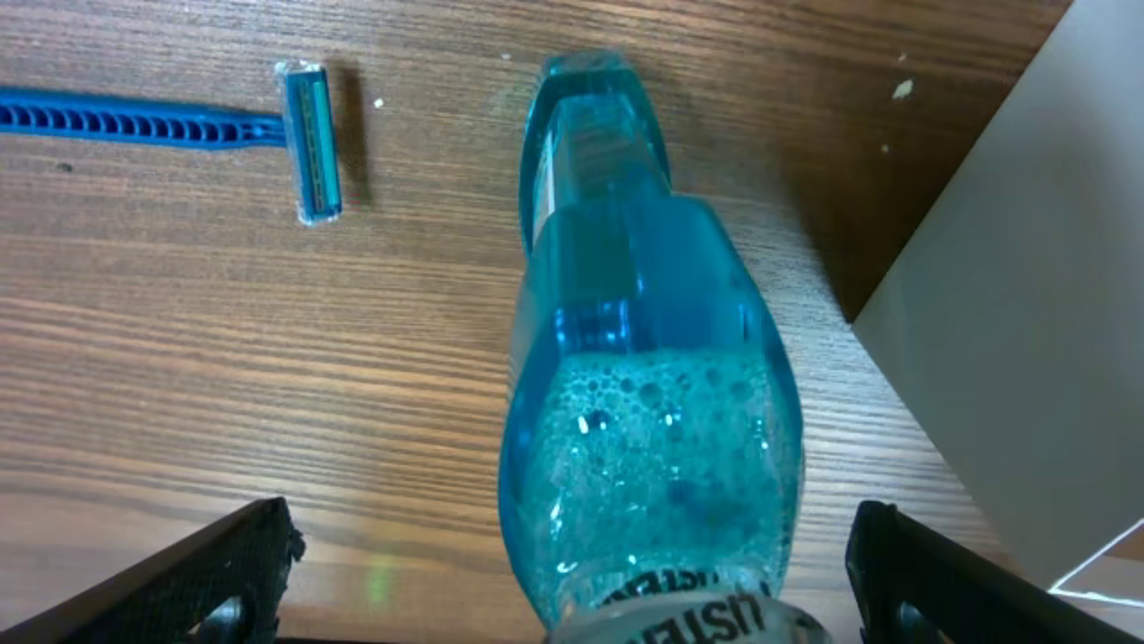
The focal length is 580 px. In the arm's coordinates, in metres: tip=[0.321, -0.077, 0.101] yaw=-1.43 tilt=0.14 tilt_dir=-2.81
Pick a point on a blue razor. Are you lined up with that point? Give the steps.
Blue razor: at (90, 117)
Going straight down, the gripper lands at: (562, 230)
Offset right in the image ≈ -0.131 m
Offset up in the image ≈ 0.039 m
Image right, in the arm's axes = (cos(yaw), sin(yaw)) = (cos(-1.43), sin(-1.43)) = (0.140, -0.990)
Image up, in the arm's axes = (-sin(yaw), cos(yaw)) = (0.990, 0.140)
Move = offset right × image right + offset up × image up = -0.131 × (0.140, -0.990) + 0.039 × (0.990, 0.140) = (0.020, 0.135) m
Goal = tip + move = (0.321, -0.077) + (0.020, 0.135) = (0.341, 0.058) m
Distance to move = √(0.020² + 0.135²) = 0.136 m
Lined up (within 0.02 m)? 0.136 ≥ 0.02, so no
